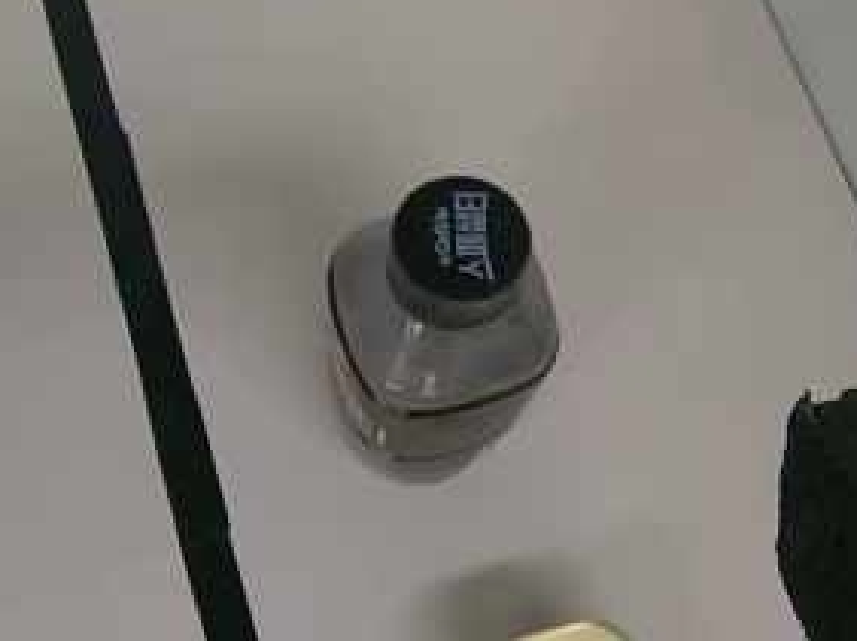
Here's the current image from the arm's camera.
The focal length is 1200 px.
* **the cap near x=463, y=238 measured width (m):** 0.037
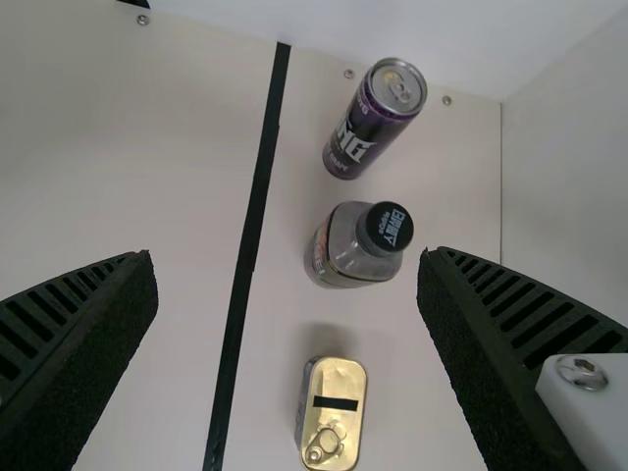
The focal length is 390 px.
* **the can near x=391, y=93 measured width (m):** 0.051
